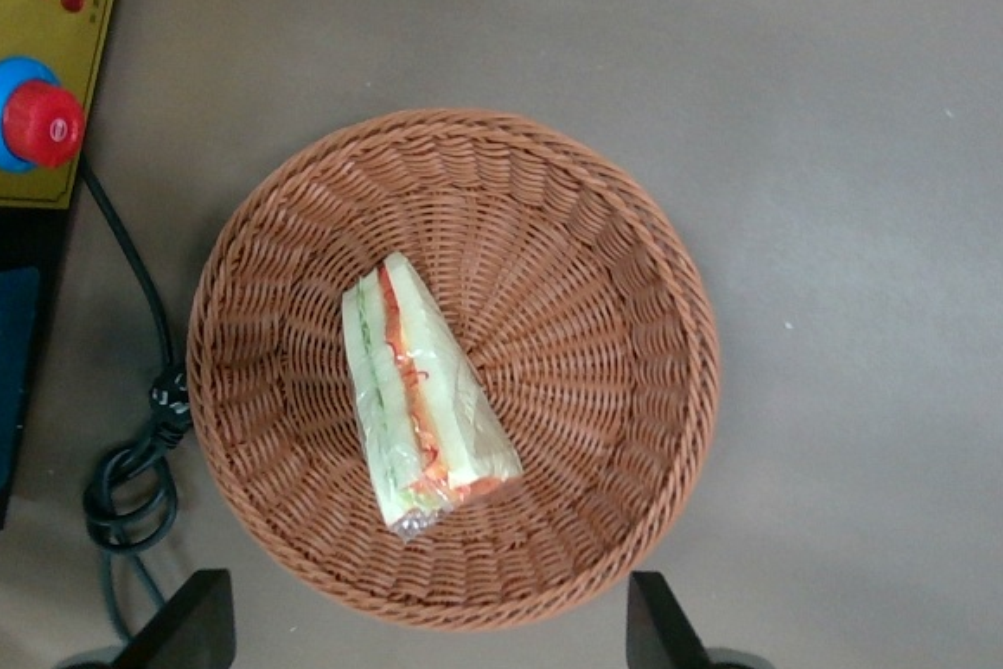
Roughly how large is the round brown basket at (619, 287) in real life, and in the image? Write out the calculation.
Physical size ~ 29.1 cm
Edge pixels: (189, 369), (718, 369)
Size in pixels = 718 - 189 = 529 px
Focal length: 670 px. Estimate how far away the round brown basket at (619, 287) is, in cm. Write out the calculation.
Depth = focal length * physical size / size in pixels = 670 * 29.1 / 529 = 36.9 cm
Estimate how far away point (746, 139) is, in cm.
37.9
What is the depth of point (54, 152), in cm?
34.5
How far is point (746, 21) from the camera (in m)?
0.368
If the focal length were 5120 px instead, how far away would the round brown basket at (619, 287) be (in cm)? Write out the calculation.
Depth = focal length * physical size / size in pixels = 5120 * 29.1 / 529 = 281.6 cm
